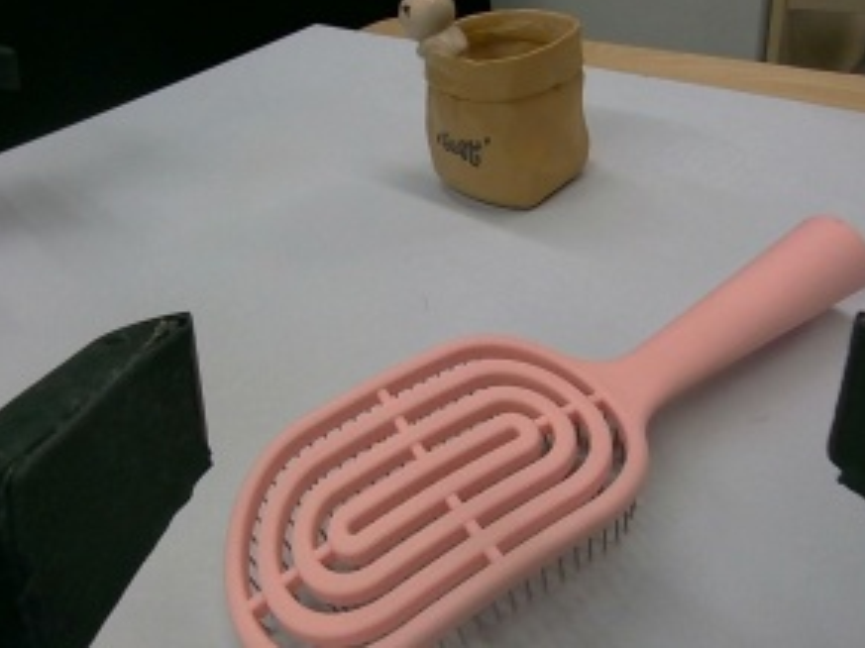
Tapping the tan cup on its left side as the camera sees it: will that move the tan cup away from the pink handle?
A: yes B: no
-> B
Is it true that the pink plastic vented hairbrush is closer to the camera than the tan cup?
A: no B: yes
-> B
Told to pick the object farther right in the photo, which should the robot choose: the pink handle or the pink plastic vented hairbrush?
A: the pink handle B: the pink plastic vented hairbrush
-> A
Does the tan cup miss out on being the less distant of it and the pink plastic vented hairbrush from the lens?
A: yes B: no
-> A
